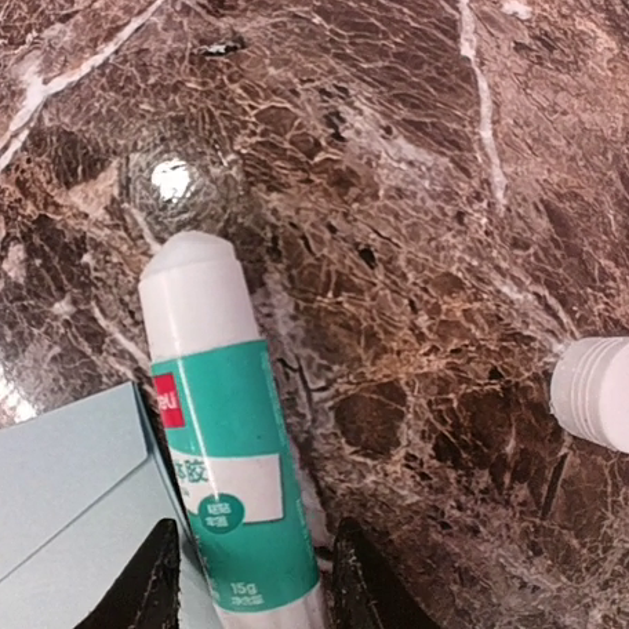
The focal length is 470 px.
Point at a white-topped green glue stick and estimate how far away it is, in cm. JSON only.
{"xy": [210, 360], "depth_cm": 8.1}
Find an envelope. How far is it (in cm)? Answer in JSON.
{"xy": [8, 528], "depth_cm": 10.7}
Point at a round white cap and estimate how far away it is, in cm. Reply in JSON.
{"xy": [618, 386], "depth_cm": 7.1}
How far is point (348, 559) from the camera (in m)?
0.078
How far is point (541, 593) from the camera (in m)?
0.087
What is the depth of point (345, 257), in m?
0.102
